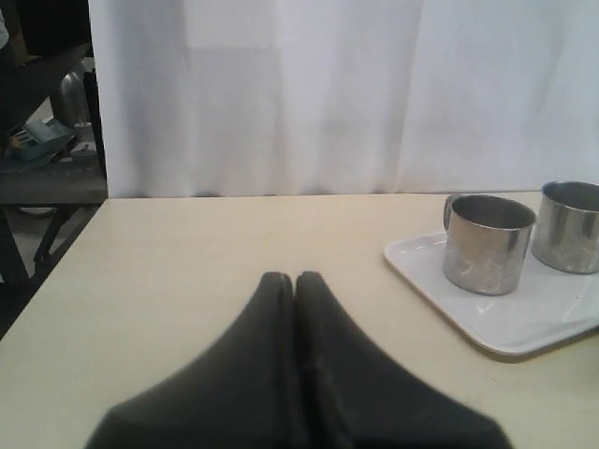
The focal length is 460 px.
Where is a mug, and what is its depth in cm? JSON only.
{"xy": [488, 228], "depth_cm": 43.9}
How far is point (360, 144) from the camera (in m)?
0.655
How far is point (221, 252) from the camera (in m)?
0.551
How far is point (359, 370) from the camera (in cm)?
7.1
